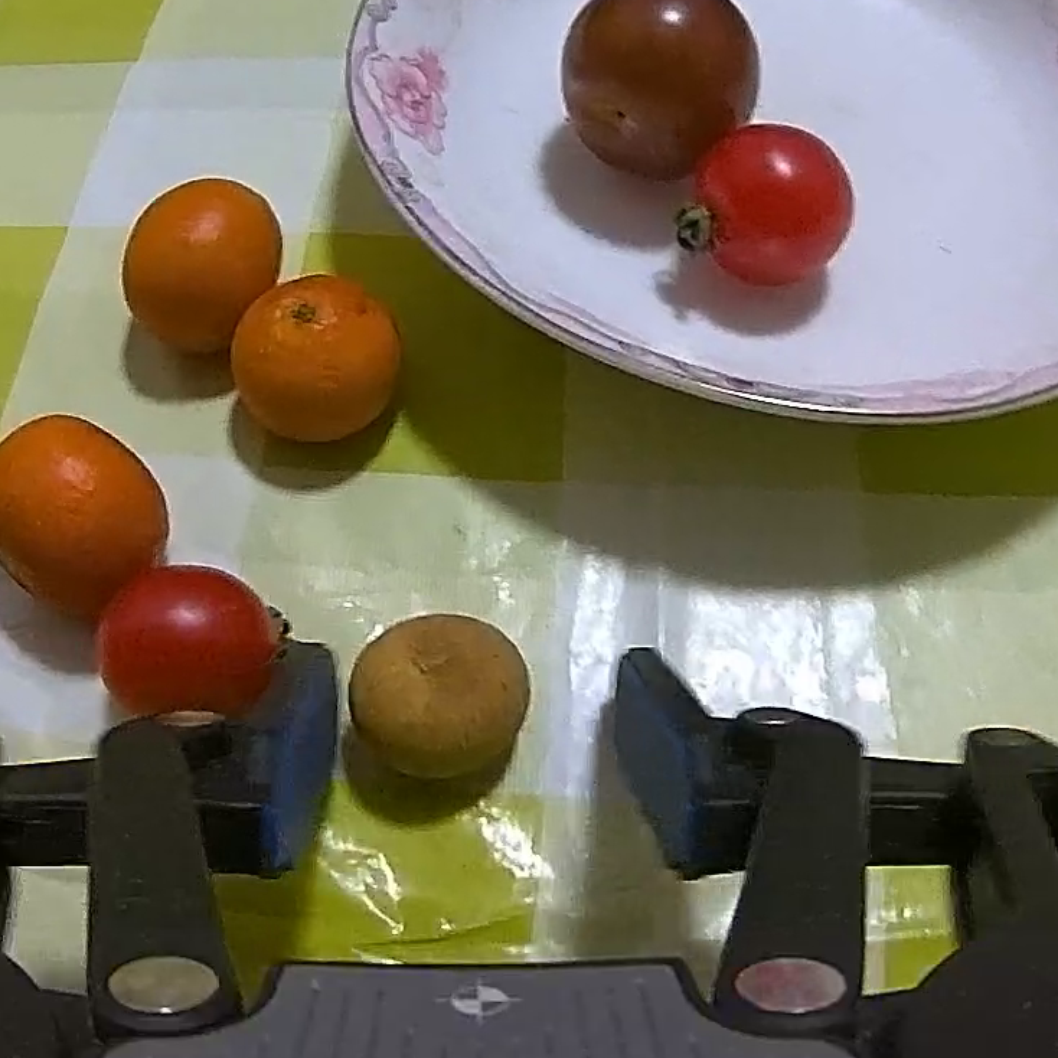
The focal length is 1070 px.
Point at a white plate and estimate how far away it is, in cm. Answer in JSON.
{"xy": [1011, 127], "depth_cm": 22.2}
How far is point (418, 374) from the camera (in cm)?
20.4
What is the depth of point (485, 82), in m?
0.230
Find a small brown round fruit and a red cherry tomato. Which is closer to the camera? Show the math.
Small brown round fruit: pixel (443, 681), depth ≈ 15.2 cm
Red cherry tomato: pixel (770, 212), depth ≈ 18.6 cm
Compare the depths: 15.2 < 18.6
Closer to the camera: small brown round fruit
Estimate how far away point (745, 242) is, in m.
0.189
